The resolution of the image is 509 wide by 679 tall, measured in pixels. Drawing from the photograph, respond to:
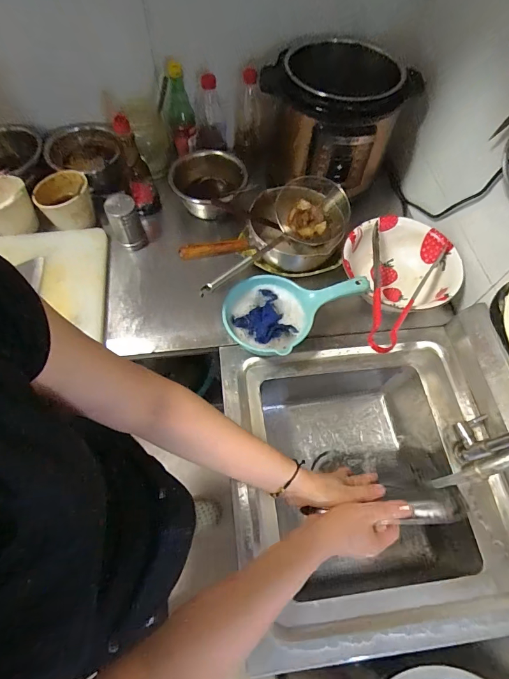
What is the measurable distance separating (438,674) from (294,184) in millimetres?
875

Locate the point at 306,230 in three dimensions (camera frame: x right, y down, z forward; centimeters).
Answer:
(11.0, -23.0, 77.5)

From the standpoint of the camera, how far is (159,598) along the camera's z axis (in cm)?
46.6

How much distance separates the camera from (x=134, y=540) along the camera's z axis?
0.487 meters

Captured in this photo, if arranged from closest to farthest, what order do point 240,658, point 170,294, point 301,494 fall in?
point 240,658 → point 301,494 → point 170,294

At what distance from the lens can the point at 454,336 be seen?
2.284 ft

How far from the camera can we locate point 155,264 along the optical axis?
78.3 cm

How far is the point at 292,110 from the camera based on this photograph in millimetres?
711

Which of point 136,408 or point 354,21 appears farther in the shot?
point 354,21

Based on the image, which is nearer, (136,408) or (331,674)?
(136,408)

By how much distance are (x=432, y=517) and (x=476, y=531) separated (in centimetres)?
23.0

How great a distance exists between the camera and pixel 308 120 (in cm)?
70.2

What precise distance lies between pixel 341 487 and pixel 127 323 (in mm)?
489

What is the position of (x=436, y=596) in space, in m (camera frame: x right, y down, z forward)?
(0.266, 0.374, 0.534)

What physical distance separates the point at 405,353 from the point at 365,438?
0.212 m

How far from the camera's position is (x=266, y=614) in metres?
0.358

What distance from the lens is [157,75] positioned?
0.710m

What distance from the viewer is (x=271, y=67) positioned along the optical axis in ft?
2.424

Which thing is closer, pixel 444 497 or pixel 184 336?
pixel 444 497

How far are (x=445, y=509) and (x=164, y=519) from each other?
364mm

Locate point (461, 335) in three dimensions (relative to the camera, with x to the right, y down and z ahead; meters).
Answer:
(0.385, -0.008, 0.682)

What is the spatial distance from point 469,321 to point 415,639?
0.506 meters

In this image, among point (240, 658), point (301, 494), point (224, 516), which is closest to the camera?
point (240, 658)
